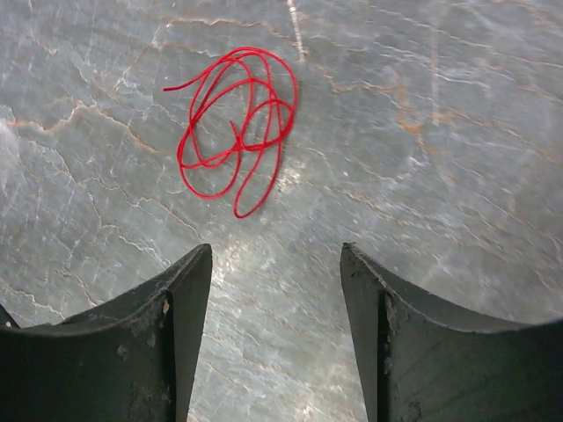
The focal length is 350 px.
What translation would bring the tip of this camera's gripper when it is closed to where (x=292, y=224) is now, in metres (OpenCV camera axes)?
(0.010, -0.010, 0.065)

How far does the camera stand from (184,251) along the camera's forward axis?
233mm

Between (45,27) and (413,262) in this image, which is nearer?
(413,262)

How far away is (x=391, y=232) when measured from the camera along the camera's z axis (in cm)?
19.9

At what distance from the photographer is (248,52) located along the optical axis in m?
0.222

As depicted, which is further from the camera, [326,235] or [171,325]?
[326,235]

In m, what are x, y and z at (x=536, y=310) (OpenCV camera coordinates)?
(0.136, 0.053, 0.180)

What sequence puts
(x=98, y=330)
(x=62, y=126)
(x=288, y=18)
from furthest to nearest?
(x=62, y=126)
(x=288, y=18)
(x=98, y=330)

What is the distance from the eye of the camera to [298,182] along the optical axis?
21.3 centimetres

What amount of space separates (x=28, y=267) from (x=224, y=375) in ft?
0.589

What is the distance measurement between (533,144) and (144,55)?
251 mm

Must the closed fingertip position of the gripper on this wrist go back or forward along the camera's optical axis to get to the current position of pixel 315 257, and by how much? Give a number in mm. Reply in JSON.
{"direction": "forward", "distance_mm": 61}

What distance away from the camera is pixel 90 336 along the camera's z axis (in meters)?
0.055

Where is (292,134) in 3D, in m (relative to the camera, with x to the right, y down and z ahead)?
(0.008, -0.048, 0.215)

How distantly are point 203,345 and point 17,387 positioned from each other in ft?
0.656

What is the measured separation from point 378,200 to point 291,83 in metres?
0.091

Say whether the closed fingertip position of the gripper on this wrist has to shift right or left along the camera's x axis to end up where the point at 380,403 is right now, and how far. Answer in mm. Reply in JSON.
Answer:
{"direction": "right", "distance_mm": 29}

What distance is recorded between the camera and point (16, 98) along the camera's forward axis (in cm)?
27.3

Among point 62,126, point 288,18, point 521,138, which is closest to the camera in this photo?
point 521,138

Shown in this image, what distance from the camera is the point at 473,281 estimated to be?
188mm

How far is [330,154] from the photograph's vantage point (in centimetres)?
20.9

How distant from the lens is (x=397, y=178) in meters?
0.199

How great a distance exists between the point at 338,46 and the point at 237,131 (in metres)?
0.081

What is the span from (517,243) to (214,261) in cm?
17.8

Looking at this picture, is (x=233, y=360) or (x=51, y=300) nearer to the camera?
(x=233, y=360)

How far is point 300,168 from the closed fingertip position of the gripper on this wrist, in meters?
0.080

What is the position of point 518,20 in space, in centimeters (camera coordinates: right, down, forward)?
(12.8, -10.3, 18.3)
